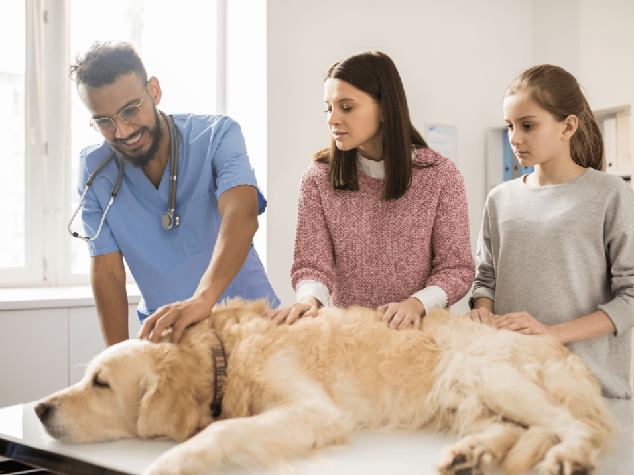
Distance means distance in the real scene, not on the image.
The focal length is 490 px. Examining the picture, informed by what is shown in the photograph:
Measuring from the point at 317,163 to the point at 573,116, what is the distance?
82 centimetres

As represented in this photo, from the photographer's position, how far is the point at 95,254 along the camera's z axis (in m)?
1.69

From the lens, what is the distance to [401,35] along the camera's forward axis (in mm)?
3852

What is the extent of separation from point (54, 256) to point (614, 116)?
395 centimetres

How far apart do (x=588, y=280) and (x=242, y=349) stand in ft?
3.36

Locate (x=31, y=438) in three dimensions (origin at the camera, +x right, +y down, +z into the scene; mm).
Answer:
(-573, 403, 983)

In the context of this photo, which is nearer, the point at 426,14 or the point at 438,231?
the point at 438,231

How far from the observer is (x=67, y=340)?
107 inches

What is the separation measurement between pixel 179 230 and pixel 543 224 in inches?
46.9

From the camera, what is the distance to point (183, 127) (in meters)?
1.78

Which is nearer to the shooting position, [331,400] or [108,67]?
[331,400]

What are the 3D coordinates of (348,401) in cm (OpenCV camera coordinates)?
(7, 37, 108)

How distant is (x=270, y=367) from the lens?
41.1 inches

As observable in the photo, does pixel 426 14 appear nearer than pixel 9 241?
No

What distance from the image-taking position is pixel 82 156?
1.74 meters

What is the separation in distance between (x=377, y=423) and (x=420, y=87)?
340cm

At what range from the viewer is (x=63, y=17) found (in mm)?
3261

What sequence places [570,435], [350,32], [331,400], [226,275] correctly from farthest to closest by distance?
1. [350,32]
2. [226,275]
3. [331,400]
4. [570,435]

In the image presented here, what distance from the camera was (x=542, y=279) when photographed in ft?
4.85

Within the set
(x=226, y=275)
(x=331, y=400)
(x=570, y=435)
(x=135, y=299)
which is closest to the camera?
(x=570, y=435)

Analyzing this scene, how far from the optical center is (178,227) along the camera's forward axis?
1706 mm

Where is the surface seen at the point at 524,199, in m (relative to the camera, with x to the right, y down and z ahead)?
(0.67, -0.12, 1.57)

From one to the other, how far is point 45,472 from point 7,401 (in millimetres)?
1236
